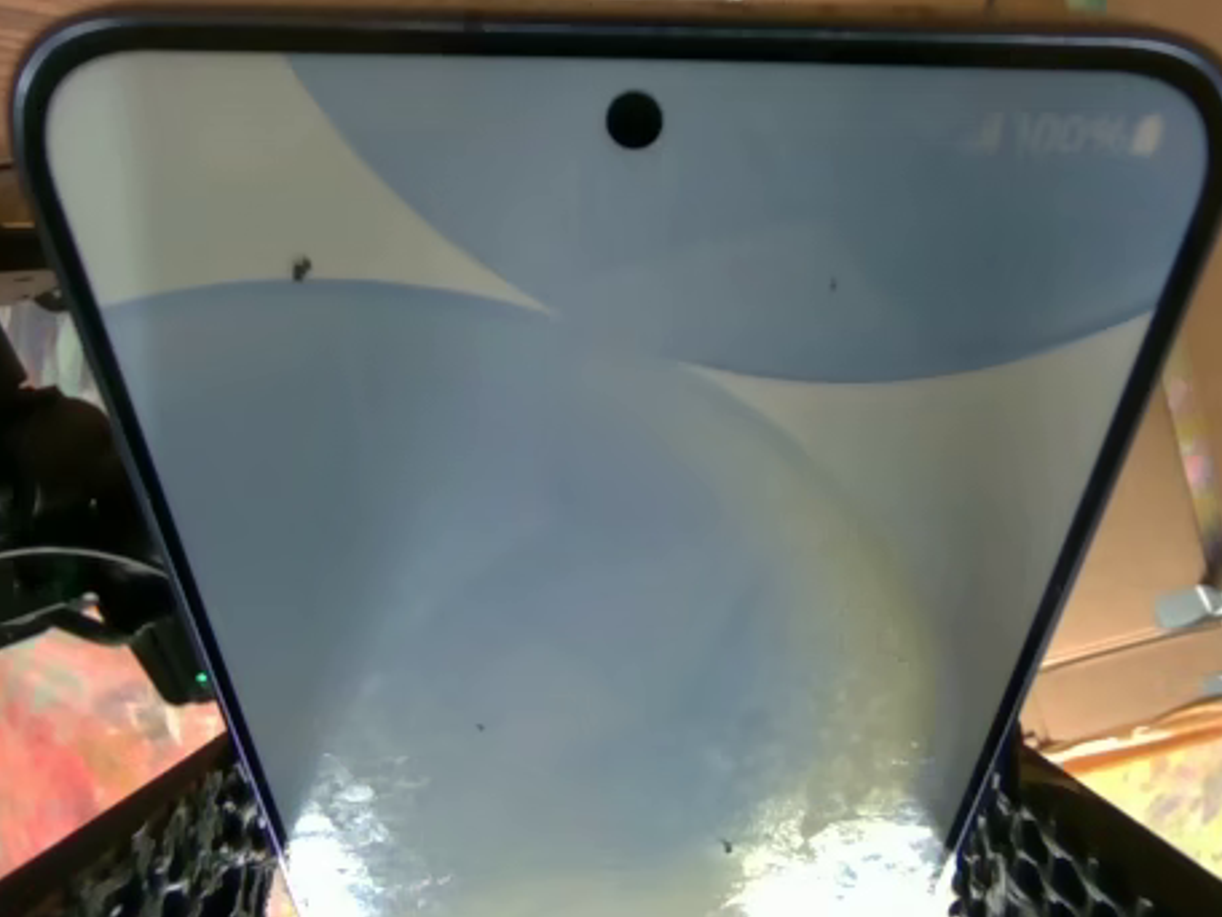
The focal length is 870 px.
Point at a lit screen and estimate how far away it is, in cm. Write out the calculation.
Pixel: (636, 521)
Opposite edges: (133, 476), (1114, 481)
Size in pixels = √((1114 - 133)² + (481 - 476)²) = 981 px
Real size ≈ 7.7 cm
Distance from the camera = focal length × real size / size in pixels = 870 × 7.7 / 981 = 6.8 cm
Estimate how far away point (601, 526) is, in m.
0.070
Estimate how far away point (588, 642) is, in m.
0.077
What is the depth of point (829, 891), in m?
0.098
